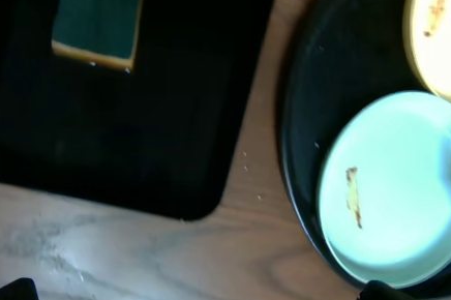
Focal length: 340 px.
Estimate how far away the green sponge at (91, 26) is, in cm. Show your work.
Actual span: about 5.6 cm
Opposite edges: (54, 22), (138, 32)
Span in the image = sqrt((138 - 54)^2 + (32 - 22)^2) = 85 px
Depth = focal length * actual span / span in the image = 340 * 5.6 / 85 = 22.4 cm
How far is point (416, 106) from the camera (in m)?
0.315
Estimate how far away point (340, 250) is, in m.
0.319
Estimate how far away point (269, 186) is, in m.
0.304
